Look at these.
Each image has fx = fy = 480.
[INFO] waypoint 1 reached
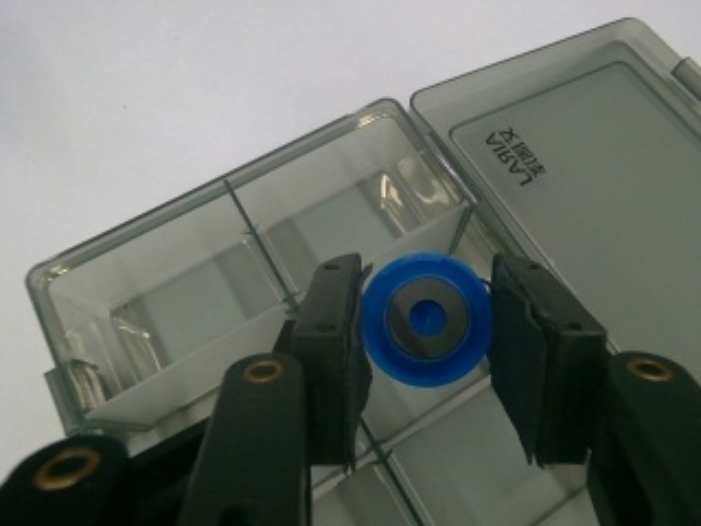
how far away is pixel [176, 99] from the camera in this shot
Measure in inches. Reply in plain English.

8.7 inches or so.

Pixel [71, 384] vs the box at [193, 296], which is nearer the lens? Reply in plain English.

pixel [71, 384]

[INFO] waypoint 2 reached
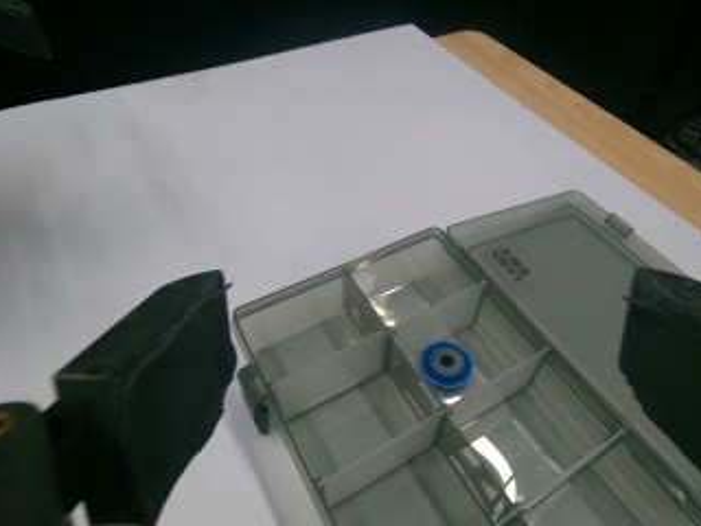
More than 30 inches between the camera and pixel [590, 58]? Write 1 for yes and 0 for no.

1

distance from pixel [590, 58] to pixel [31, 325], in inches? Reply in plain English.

Best guess: 57.5 inches.

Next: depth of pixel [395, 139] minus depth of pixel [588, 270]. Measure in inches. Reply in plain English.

Just about 4.4 inches.

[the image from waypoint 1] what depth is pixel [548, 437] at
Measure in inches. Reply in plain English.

Looks like 2.8 inches.

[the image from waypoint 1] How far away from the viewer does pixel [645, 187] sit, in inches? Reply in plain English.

About 7.5 inches.

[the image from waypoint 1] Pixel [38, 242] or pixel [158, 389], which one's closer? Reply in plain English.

Pixel [158, 389] is nearer.

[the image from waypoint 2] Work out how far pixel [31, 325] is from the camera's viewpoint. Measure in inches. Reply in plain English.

Looks like 11.5 inches.

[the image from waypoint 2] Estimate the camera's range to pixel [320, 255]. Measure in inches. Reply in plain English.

Roughly 12.9 inches.

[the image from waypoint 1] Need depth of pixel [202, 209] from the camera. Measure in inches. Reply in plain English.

Depth: 6.3 inches.

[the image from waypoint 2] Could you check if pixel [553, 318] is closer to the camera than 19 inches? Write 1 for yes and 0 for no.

1

